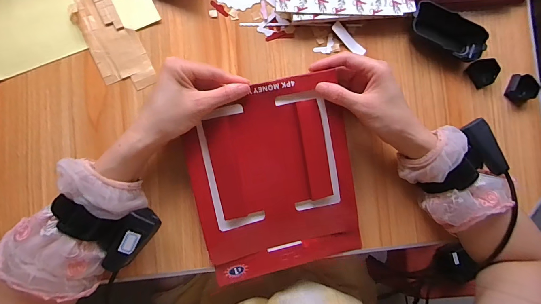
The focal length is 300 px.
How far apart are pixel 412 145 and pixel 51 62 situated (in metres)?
0.452

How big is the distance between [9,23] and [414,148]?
20.39 inches

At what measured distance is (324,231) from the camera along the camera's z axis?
39.0 cm

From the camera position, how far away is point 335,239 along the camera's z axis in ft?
1.293

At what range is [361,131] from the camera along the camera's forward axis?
406mm

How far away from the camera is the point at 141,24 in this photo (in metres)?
0.385

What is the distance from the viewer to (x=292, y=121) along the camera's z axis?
1.200 ft

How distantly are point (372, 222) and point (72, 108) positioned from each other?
412 millimetres

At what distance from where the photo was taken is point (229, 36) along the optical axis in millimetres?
401

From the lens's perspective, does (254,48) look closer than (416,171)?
No

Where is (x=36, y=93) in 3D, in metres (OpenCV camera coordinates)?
(-0.286, -0.072, 0.366)

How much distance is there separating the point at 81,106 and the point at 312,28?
12.46 inches

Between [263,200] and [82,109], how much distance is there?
252 millimetres

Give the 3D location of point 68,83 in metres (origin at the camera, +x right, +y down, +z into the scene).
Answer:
(-0.251, -0.086, 0.372)

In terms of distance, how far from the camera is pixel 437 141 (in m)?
0.349

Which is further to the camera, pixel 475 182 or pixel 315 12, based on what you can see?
pixel 315 12

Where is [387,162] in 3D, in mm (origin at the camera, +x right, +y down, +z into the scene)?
(162, 14, 416)

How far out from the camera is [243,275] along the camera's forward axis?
379 mm

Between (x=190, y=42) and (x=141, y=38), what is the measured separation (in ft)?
0.203

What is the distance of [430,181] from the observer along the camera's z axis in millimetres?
359
